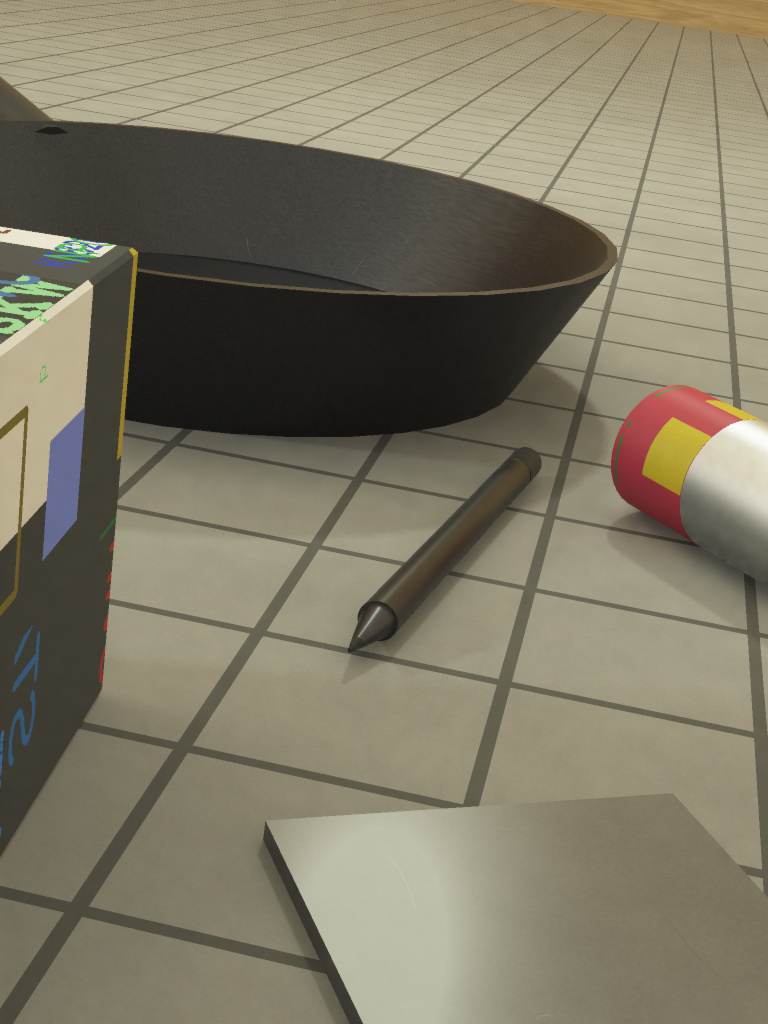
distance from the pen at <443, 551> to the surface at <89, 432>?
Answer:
I'd say 118 mm.
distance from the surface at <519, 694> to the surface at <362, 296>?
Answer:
I'd say 127 mm.
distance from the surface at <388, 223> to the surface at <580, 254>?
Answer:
I'd say 99 mm.
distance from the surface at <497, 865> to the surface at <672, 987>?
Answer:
I'd say 33 mm.
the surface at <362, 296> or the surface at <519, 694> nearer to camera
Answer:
The nearer one is the surface at <519, 694>.
